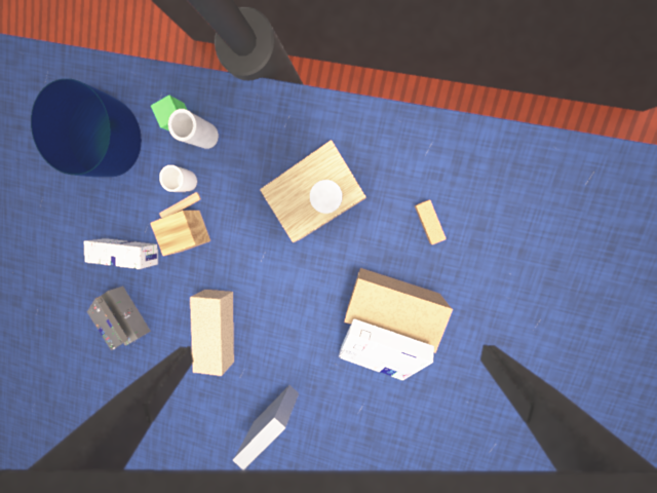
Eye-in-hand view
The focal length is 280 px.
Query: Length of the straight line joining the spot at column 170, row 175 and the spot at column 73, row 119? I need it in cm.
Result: Around 20.3 centimeters.
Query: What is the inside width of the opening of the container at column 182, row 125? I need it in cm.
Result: Around 3.4 centimeters.
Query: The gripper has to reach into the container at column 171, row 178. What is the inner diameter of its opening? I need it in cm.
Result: Around 3.4 centimeters.
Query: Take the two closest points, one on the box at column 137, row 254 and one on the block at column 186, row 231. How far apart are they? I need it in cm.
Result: Around 3.8 centimeters.
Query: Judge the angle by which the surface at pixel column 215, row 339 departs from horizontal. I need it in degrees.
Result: Around 2°.
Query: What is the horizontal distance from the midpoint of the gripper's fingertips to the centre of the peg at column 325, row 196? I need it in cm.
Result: Around 8.2 centimeters.
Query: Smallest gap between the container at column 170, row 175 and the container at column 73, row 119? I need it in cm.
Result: Around 7.4 centimeters.
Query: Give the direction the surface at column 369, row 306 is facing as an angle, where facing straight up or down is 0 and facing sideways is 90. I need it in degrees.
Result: Around 0°.
